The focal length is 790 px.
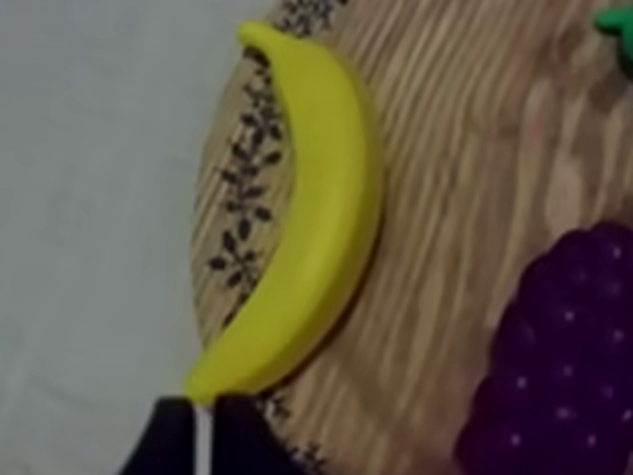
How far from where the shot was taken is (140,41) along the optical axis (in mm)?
394

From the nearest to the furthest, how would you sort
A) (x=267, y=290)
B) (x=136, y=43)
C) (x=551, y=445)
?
(x=551, y=445)
(x=267, y=290)
(x=136, y=43)

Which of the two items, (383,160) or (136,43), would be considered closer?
(383,160)

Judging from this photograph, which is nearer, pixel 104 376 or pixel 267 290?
pixel 267 290

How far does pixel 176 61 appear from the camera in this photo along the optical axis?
38.4 centimetres

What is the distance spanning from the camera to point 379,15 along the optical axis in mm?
344

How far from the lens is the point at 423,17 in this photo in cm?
33.9

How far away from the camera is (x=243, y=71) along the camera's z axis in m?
0.35

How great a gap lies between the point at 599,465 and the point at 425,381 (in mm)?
85

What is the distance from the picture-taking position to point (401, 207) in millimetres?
326

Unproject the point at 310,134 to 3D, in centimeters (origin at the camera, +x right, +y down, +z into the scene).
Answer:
(-0.2, -4.1, 30.7)

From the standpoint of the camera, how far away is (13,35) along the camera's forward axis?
0.43 metres

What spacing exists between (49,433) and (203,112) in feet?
0.57

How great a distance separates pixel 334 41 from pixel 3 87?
8.01 inches

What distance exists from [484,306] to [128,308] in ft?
0.54

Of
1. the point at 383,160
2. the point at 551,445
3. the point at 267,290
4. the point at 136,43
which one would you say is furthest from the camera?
the point at 136,43

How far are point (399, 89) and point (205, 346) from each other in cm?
13.9

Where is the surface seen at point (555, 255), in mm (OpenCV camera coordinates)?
(83, 6, 264)

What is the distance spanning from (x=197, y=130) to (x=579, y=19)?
18.5 cm

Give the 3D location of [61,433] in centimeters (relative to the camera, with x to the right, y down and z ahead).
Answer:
(-12.3, 9.6, 35.8)

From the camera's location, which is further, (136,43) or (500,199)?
(136,43)

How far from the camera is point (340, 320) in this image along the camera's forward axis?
1.057 feet

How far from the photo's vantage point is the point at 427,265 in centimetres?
31.7
